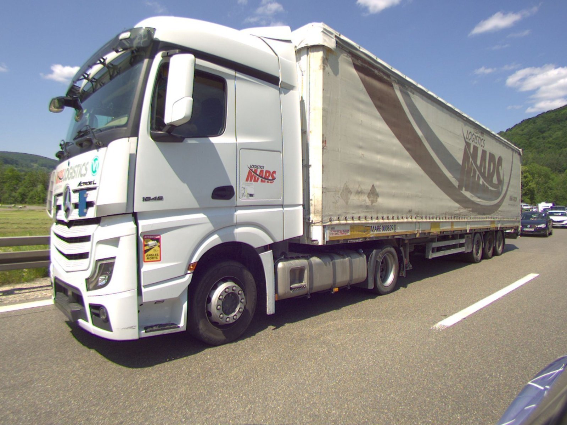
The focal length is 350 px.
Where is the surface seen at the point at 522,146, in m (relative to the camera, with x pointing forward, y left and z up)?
(14.67, -9.40, 2.50)

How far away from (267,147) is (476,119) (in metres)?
8.27

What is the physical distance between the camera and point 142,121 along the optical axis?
133 inches

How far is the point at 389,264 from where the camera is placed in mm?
6982

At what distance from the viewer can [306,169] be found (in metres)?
5.04

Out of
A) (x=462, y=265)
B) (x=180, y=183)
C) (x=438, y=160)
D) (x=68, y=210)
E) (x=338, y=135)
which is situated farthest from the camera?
(x=462, y=265)

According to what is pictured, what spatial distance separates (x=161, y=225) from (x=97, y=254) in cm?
93

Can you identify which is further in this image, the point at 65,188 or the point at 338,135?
the point at 338,135

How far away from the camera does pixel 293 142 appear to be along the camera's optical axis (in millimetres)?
4797

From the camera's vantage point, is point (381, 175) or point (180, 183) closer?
point (180, 183)

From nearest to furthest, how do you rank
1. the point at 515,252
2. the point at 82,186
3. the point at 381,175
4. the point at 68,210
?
the point at 82,186 < the point at 68,210 < the point at 381,175 < the point at 515,252

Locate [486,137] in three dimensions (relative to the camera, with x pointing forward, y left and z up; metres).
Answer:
(11.13, -6.12, 2.19)

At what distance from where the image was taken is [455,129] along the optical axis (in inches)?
359

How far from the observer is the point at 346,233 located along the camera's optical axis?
18.0 ft

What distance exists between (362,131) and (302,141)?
1451 mm

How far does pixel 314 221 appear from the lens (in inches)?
203

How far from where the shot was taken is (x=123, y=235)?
3.26m

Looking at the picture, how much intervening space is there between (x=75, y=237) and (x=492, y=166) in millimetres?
11881

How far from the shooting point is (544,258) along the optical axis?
11726 millimetres

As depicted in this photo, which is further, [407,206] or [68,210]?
[407,206]

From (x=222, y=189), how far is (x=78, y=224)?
1867 mm

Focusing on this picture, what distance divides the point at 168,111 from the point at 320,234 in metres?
2.72

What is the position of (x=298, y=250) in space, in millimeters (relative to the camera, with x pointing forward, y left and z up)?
(5857, -248, -612)
